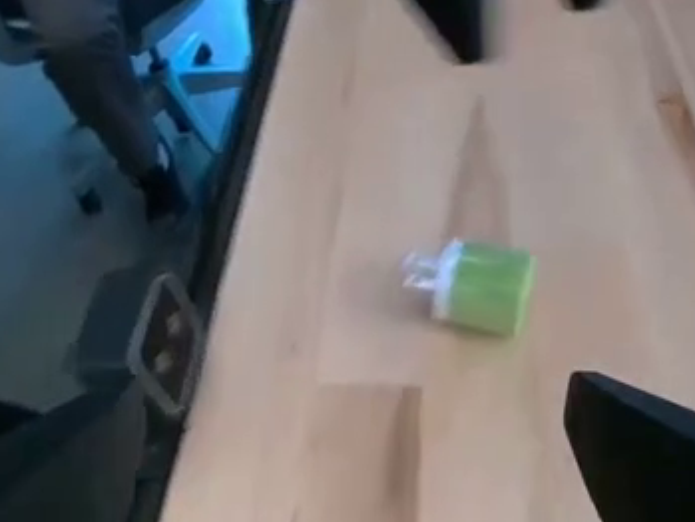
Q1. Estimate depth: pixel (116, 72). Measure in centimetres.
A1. 112.6 centimetres

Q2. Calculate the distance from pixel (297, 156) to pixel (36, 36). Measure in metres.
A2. 0.893 metres

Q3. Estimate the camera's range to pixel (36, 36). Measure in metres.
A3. 1.038 metres

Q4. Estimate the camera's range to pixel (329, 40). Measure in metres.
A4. 0.427 metres

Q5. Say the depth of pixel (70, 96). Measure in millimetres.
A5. 1124 millimetres

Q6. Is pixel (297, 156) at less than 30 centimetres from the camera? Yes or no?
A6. No

